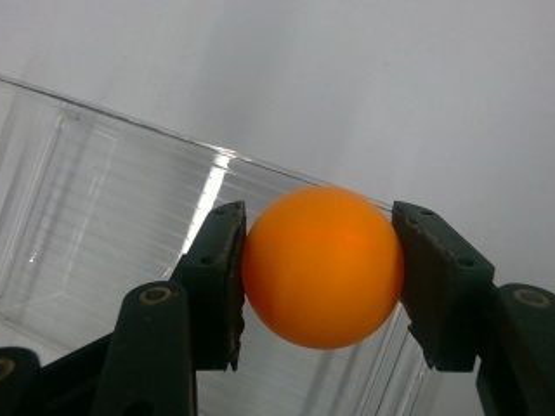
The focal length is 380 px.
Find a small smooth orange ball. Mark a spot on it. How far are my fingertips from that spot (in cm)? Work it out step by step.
Where the fingertips would meet: pixel (318, 233), depth ≈ 11.4 cm
Small smooth orange ball: pixel (323, 255), depth ≈ 7.3 cm
Ahead = object depth − fingertip depth = 7.3 − 11.4 = -4.1 cm
Right of the fingertips ≈ -0.2 cm
Down from the fingertips ≈ 0.2 cm
Total distance = √(ahead² + right² + down²) = √((-4.1)² + (-0.2)² + 0.2²) = 4.1 cm
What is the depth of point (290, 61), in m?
0.236
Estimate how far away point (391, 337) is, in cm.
22.1
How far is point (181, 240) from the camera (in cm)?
24.2
